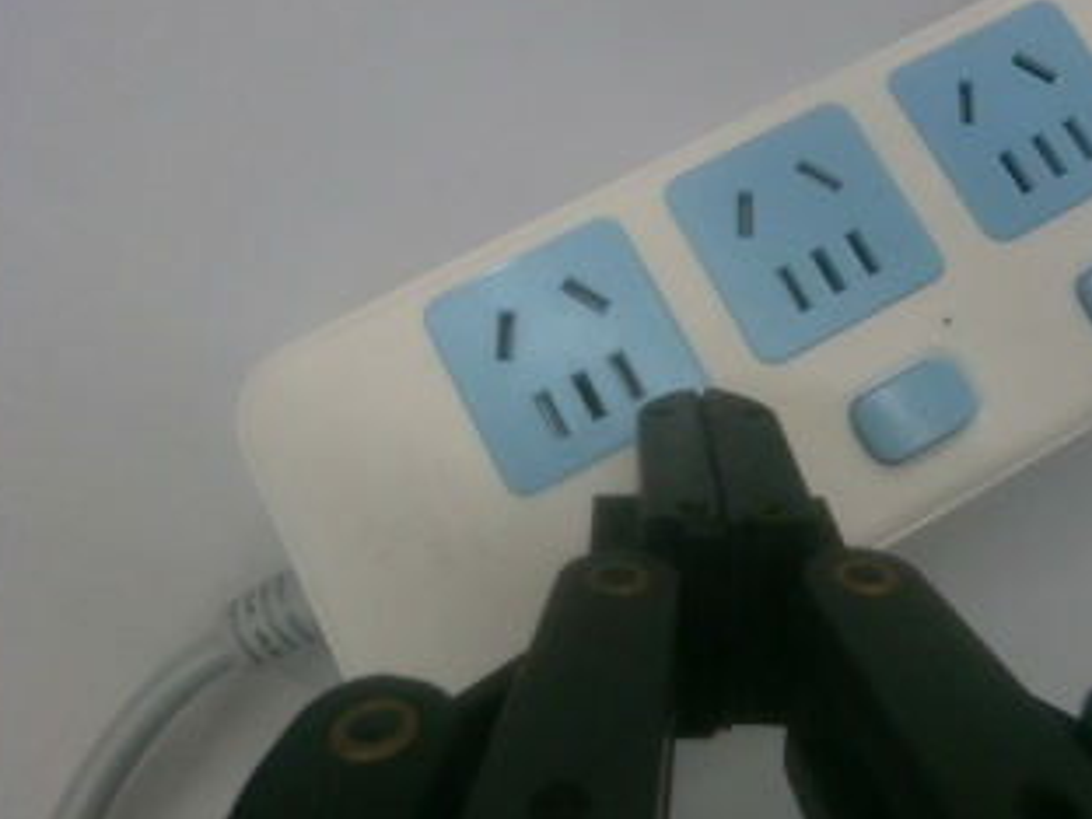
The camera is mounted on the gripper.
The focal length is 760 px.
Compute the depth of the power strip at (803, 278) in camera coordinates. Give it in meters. 0.118 meters.
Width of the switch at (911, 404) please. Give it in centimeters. 1.2 centimeters.
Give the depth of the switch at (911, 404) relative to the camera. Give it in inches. 4.5 inches.
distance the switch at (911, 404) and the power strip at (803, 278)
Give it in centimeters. 2.5 centimeters.
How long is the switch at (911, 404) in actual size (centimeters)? 1.8 centimeters.
